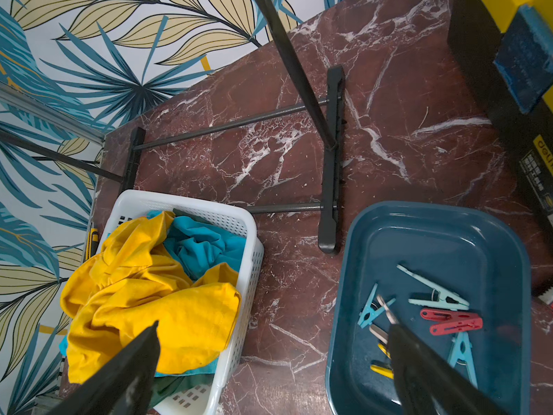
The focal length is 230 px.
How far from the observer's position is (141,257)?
29.7 centimetres

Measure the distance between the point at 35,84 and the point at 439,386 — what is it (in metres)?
0.98

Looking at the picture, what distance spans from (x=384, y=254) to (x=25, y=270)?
88.1cm

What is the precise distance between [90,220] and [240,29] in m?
0.66

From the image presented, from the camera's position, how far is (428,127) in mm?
348

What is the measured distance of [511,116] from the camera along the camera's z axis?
0.828ft

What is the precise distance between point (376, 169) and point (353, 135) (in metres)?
0.07

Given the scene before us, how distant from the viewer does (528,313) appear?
21.2 cm

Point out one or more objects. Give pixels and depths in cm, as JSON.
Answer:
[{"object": "dark blue tray", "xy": [352, 287], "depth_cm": 31.9}, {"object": "white basket", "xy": [251, 251], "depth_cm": 30.7}]

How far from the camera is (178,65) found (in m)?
0.61

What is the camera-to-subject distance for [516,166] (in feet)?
0.91

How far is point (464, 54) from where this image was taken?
0.31m

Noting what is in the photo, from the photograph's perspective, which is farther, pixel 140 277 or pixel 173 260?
pixel 173 260

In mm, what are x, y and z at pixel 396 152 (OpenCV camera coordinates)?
(183, -79, 359)

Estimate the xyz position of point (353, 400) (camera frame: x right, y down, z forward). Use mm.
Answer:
(94, 220, 289)

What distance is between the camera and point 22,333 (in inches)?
23.40

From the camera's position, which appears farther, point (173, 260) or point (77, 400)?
point (173, 260)

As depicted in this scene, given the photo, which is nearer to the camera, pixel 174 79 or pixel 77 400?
pixel 77 400
